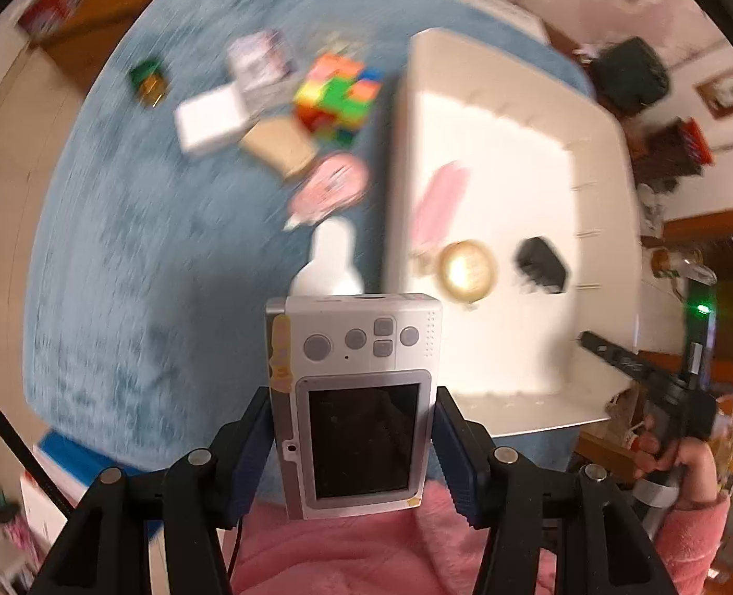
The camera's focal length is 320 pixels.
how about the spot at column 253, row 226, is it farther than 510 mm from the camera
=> no
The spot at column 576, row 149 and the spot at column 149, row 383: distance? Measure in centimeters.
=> approx. 52.5 cm
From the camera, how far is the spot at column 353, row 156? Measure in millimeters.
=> approx. 271 mm
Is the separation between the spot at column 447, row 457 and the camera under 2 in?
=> no
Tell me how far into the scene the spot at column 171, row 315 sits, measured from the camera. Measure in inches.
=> approx. 9.4 in
